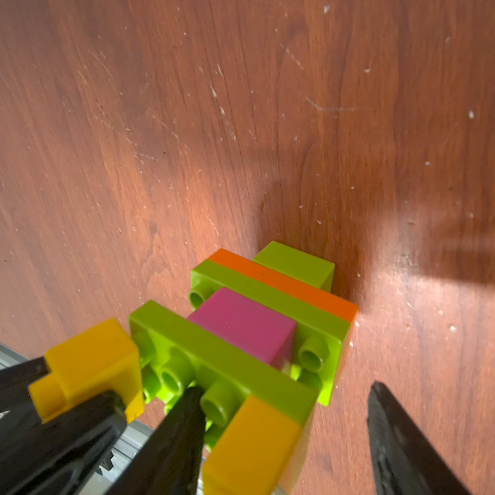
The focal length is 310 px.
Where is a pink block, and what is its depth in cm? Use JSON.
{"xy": [259, 330], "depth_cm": 9.6}
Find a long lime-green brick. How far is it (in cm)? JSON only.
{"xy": [219, 361], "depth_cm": 8.4}
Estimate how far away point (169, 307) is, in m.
0.206
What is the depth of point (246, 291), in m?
0.108
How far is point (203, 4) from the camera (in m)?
0.119
